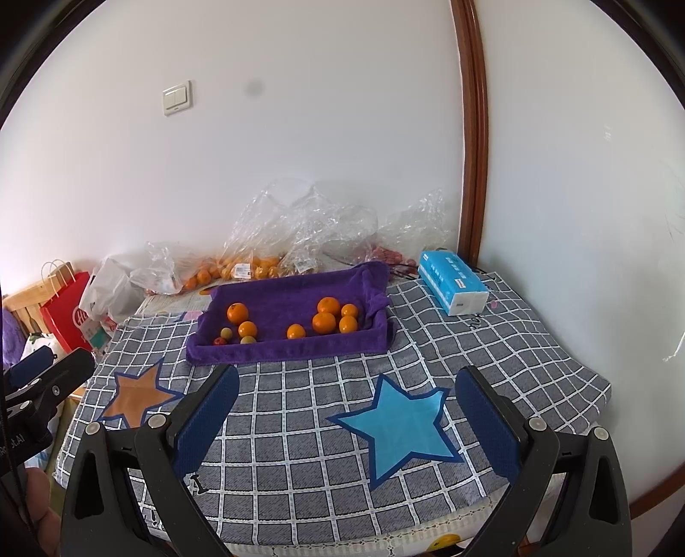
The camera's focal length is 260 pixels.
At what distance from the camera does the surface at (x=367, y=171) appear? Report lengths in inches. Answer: 25.0 in
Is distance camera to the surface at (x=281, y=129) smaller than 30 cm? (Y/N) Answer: N
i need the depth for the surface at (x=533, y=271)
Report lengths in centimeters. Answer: 50.4 cm
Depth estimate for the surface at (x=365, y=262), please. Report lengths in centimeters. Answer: 59.3 cm
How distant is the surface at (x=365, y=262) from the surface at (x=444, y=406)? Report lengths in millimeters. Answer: 368 mm
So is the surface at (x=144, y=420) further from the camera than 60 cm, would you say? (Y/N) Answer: N
